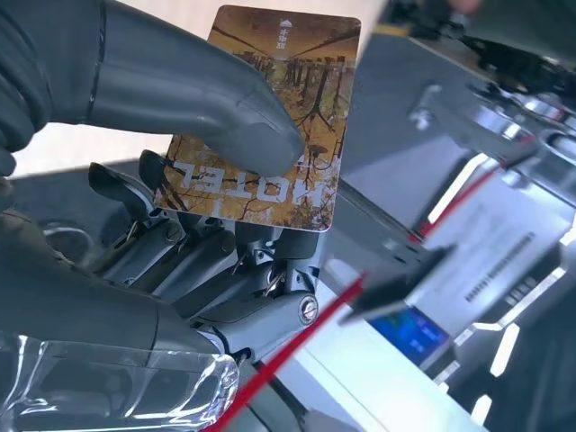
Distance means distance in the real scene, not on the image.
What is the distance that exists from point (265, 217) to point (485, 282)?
549.4cm

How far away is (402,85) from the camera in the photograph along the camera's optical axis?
10.193 feet

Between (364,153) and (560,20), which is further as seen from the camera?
(364,153)

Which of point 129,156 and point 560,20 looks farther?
point 560,20

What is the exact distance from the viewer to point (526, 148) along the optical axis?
3167 mm

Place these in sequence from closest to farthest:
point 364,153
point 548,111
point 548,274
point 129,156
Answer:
point 129,156 < point 548,111 < point 364,153 < point 548,274

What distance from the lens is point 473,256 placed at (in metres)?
4.986

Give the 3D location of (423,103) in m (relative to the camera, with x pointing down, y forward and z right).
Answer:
(-1.027, 3.636, 1.229)

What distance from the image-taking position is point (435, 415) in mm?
3549

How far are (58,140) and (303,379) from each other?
363.5 centimetres

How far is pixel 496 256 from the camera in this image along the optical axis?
492.8cm

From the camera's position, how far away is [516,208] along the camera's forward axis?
15.847 feet

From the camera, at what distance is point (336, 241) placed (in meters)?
1.552

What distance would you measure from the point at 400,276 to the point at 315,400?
258.6 cm

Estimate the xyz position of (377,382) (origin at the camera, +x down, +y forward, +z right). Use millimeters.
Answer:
(1542, 3696, 826)

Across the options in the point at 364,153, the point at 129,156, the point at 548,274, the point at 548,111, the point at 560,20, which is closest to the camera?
the point at 129,156

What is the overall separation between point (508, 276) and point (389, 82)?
10.774 feet

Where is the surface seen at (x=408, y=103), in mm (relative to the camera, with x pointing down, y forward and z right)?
(-956, 3414, 1023)

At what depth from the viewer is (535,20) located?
2.217 feet

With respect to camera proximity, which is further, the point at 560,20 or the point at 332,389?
the point at 332,389

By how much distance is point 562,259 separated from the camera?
4815 mm

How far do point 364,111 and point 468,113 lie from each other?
1231mm

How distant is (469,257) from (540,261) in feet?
2.662
